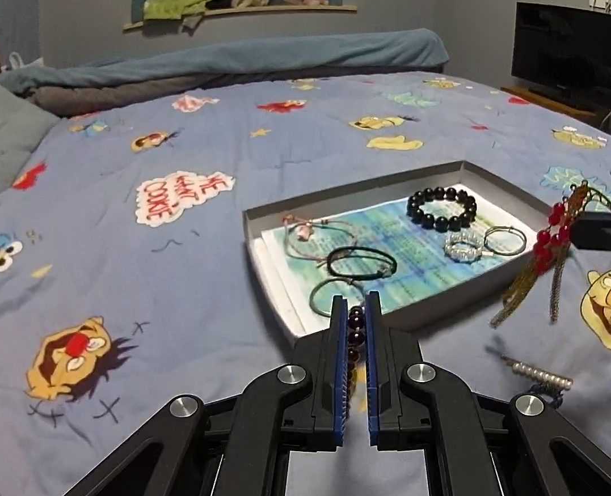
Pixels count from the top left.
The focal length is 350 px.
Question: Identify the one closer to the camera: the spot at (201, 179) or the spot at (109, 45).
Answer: The spot at (201, 179)

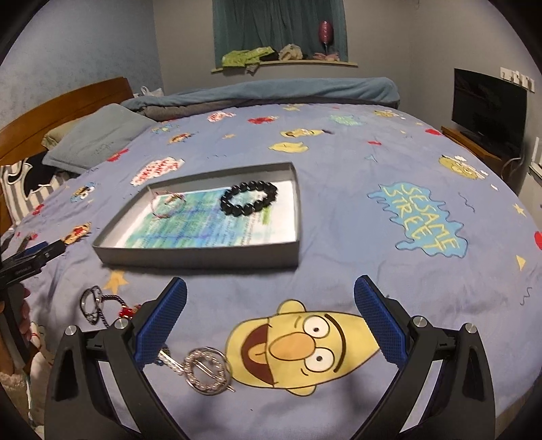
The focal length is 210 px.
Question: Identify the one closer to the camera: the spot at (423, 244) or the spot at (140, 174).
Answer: The spot at (423, 244)

